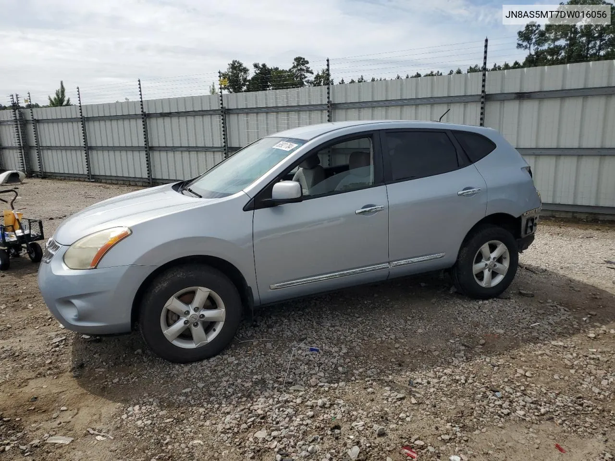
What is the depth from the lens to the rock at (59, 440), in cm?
282.6
